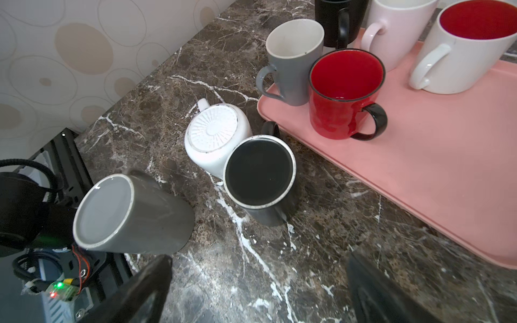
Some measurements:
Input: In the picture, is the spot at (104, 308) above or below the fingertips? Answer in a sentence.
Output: The spot at (104, 308) appears below the fingertips in the picture.
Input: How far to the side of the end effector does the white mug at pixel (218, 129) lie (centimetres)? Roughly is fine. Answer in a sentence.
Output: Measured sideways from the fingers, the position of the white mug at pixel (218, 129) is 5 cm to the left.
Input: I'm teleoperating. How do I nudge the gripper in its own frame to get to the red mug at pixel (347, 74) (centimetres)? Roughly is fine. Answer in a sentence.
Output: The end effector reaches the red mug at pixel (347, 74) with its fingertips after moving 13 cm to the right, 7 cm up and 23 cm forward.
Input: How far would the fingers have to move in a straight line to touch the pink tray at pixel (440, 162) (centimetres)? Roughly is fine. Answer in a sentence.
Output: The straight-line distance between the gripper tips and the pink tray is 28 cm.
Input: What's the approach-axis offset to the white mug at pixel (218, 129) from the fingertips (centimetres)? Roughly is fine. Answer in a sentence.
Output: Depth-wise, along the approach, the white mug at pixel (218, 129) lies in front of the fingers by 17 cm.
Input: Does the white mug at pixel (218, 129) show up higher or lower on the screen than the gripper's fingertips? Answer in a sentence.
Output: The white mug at pixel (218, 129) is higher in the image.
